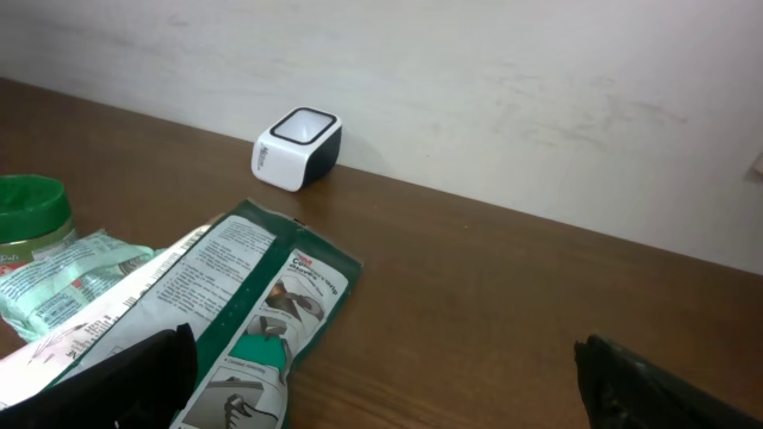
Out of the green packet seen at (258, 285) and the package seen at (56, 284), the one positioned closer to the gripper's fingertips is the green packet.
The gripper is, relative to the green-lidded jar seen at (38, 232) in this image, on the right.
